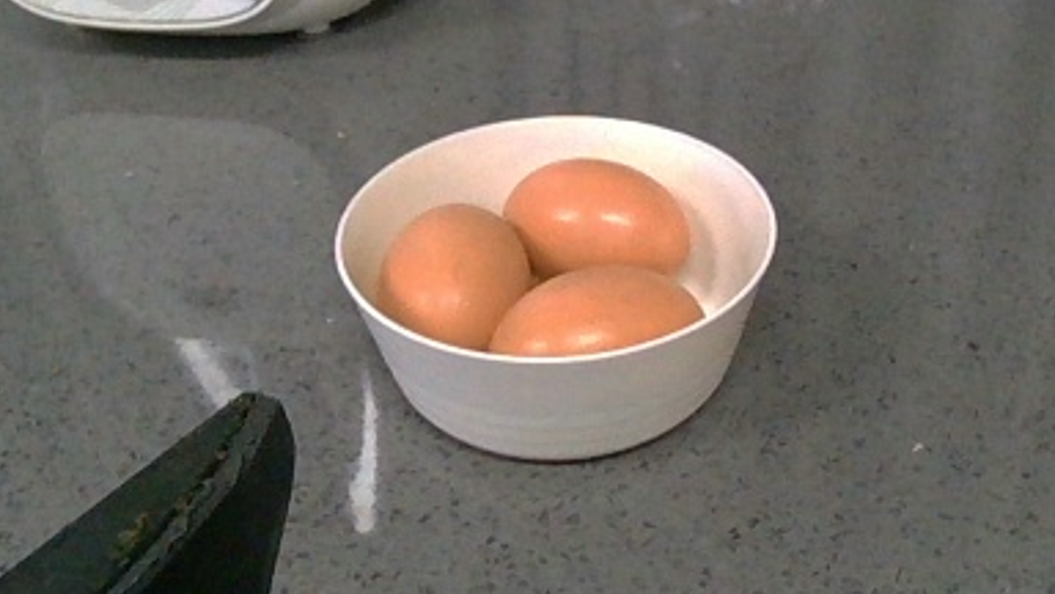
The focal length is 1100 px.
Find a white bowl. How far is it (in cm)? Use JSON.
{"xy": [597, 405], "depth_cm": 26.1}
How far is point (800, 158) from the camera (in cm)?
41.9
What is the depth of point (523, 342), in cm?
26.3
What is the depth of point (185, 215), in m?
0.387
